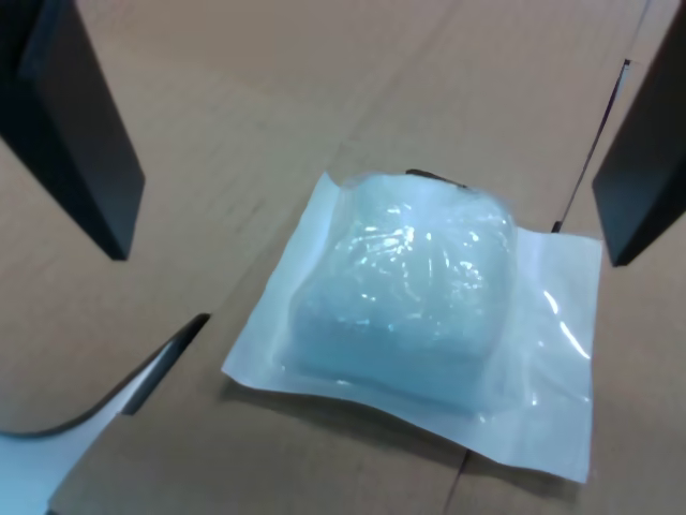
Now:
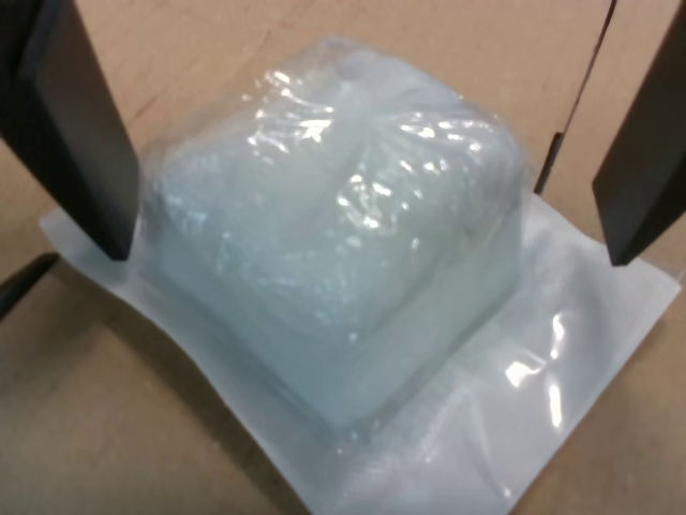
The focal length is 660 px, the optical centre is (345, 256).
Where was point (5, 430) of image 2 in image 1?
[188, 433]
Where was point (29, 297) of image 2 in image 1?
[193, 345]
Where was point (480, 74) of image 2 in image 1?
[500, 174]
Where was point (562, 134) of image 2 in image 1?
[560, 222]
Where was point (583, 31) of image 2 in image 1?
[581, 136]
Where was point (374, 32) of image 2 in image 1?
[420, 140]
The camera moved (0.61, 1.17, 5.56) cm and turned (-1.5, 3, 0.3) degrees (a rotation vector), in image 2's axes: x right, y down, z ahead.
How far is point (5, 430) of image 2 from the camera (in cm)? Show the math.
In image 1: (188, 433)
Lens distortion: small
With the camera's turn undone = (188, 433) rotated by (1.5, -3, -0.3) degrees = (153, 418)
Disparity in x = 153 - 5 = 148 px
Pixels from centre = 153 - 345 = -192 px
Depth = (focal length * move right - pixels from centre * move ahead) / disparity = (660 * 0.61 - (-192) * 5.56) / 148 = (402.6 - (-1067.52)) / 148 = 1470.12 / 148 = 9.9 cm
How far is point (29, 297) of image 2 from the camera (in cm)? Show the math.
In image 1: (193, 345)
Lens distortion: small
With the camera's turn undone = (193, 345) rotated by (1.5, -3, -0.3) degrees = (157, 329)
Disparity in x = 157 - 29 = 128 px
Pixels from centre = 157 - 345 = -188 px
Depth = (focal length * move right - pixels from centre * move ahead) / disparity = (660 * 0.61 - (-188) * 5.56) / 128 = (402.6 - (-1045.28)) / 128 = 1447.88 / 128 = 11.3 cm
